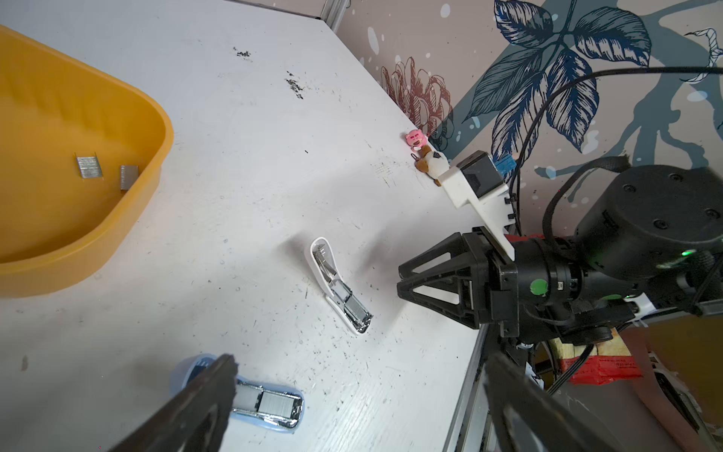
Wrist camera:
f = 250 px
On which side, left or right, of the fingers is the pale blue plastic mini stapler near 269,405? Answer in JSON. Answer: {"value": "left"}
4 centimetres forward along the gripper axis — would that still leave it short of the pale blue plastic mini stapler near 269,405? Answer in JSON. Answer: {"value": true}
